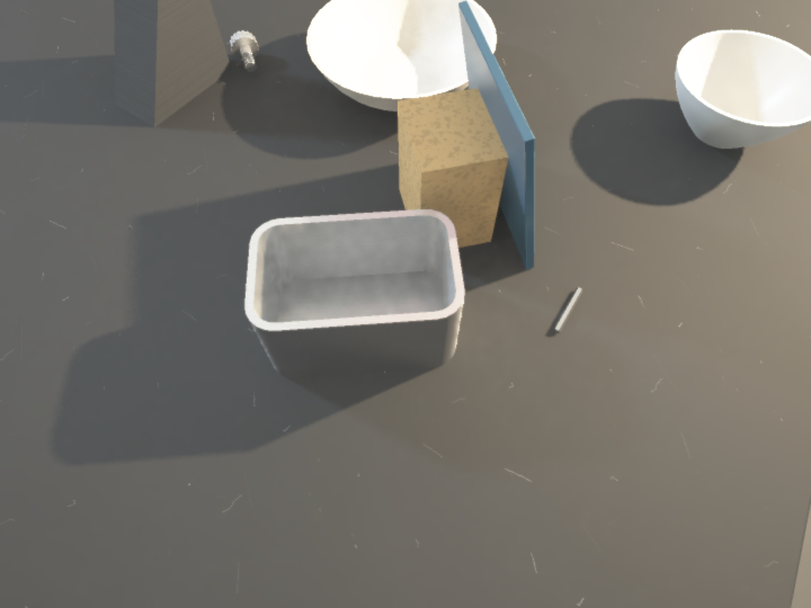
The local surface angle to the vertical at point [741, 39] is 14 deg.
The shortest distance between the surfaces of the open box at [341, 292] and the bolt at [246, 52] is 22 centimeters.
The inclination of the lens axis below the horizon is 60 deg.
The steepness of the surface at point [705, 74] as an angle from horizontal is 56 deg.
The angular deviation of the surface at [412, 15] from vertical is 40 deg.
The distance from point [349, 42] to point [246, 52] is 9 centimeters.
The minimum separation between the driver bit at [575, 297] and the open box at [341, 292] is 6 centimeters.
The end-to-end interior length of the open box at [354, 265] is 11 centimeters.
